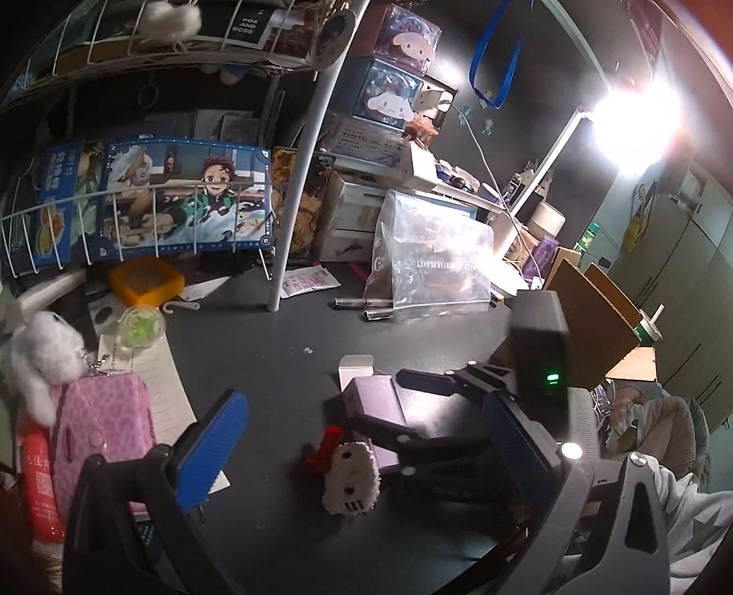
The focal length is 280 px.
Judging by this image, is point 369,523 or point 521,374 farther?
point 369,523

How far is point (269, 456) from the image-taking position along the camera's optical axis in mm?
188

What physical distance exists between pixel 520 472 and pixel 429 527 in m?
0.17

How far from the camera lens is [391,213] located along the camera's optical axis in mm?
329

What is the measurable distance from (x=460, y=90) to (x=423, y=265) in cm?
41.1

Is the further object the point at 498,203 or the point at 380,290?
the point at 498,203

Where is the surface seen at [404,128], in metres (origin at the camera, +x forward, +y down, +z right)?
(0.327, -0.250, 0.054)

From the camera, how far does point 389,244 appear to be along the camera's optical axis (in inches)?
13.24

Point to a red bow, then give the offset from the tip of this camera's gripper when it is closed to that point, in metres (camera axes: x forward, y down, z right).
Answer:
(328, 447), offset (0.058, 0.067, -0.027)

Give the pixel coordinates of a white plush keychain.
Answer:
[41, 362]

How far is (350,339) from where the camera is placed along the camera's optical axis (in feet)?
1.02

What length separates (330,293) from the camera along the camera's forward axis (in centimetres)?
35.6

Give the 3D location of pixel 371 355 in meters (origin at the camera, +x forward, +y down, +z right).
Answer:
(0.277, 0.046, 0.006)

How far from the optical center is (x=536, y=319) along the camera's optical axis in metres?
0.11

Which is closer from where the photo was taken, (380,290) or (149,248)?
(149,248)

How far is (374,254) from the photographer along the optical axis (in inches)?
13.94

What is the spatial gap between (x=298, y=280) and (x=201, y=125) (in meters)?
0.29

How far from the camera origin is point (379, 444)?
0.18 meters

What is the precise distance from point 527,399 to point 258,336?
243mm
